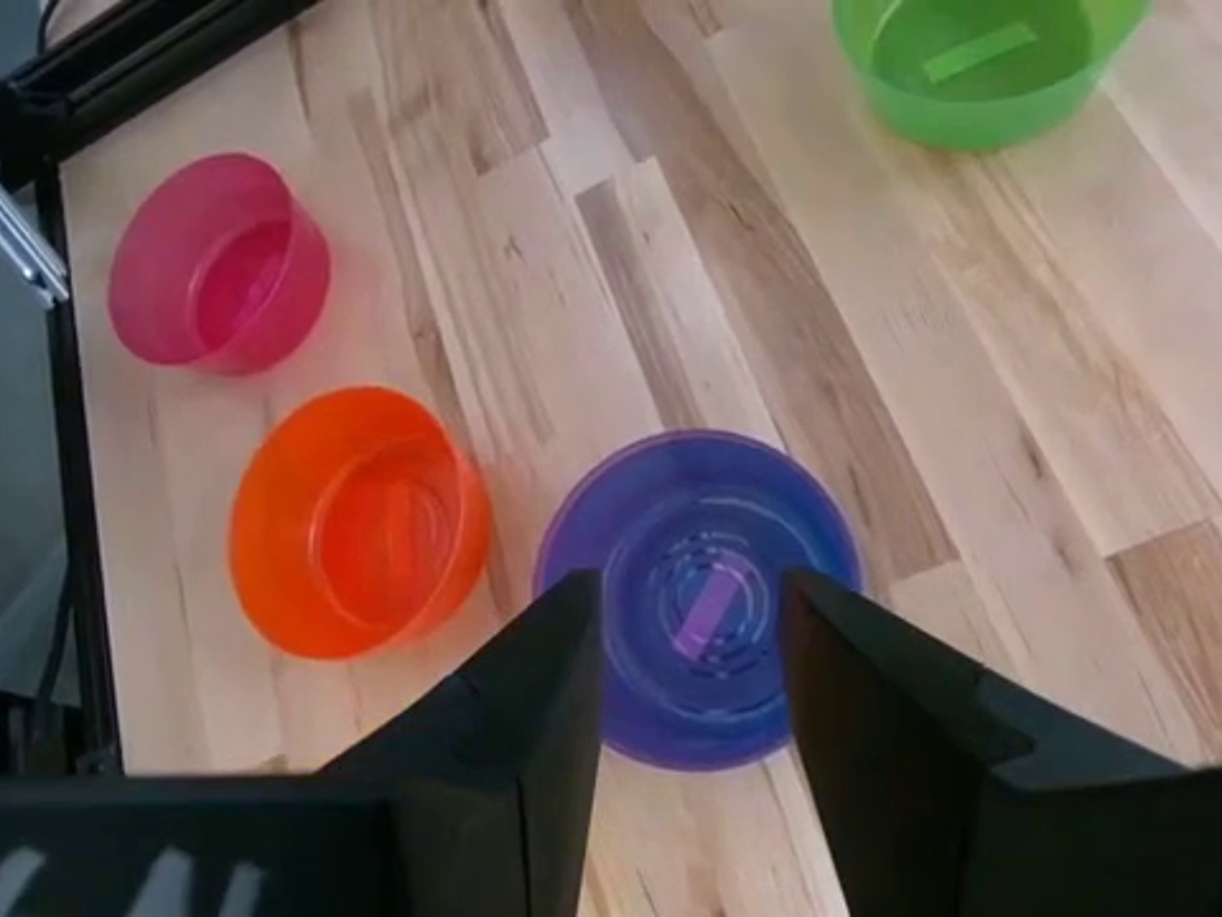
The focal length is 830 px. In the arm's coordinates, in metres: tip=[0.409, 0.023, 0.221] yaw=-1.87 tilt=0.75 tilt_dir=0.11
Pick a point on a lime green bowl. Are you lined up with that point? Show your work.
Lime green bowl: pixel (976, 67)
Spot straight below the gripper: (856, 687)
Error right in the picture ≈ 0.074 m
Error up in the picture ≈ 0.261 m
Picture right, in the arm's axes = (cos(yaw), sin(yaw)) = (cos(-1.87), sin(-1.87)) = (-0.295, -0.956)
Picture up, in the arm's axes = (-sin(yaw), cos(yaw)) = (0.956, -0.295)
Move = error right × picture right + error up × picture up = 0.074 × (-0.295, -0.956) + 0.261 × (0.956, -0.295) = (0.228, -0.148) m
Goal = tip + move = (0.409, 0.023) + (0.228, -0.148) = (0.637, -0.125) m
Length of the move = √(0.228² + (-0.148)²) = 0.272 m
Lined up (within 0.02 m)? 0.272 ≥ 0.02, so no
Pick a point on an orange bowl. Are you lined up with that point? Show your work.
Orange bowl: pixel (360, 508)
Spot straight below the gripper: (856, 687)
Error right in the picture ≈ -0.227 m
Error up in the picture ≈ 0.087 m
Picture right, in the arm's axes = (cos(yaw), sin(yaw)) = (cos(-1.87), sin(-1.87)) = (-0.295, -0.956)
Picture up, in the arm's axes = (-sin(yaw), cos(yaw)) = (0.956, -0.295)
Move = error right × picture right + error up × picture up = -0.227 × (-0.295, -0.956) + 0.087 × (0.956, -0.295) = (0.150, 0.191) m
Goal = tip + move = (0.409, 0.023) + (0.150, 0.191) = (0.559, 0.214) m
Length of the move = √(0.150² + 0.191²) = 0.243 m
Lined up (within 0.02 m)? 0.243 ≥ 0.02, so no
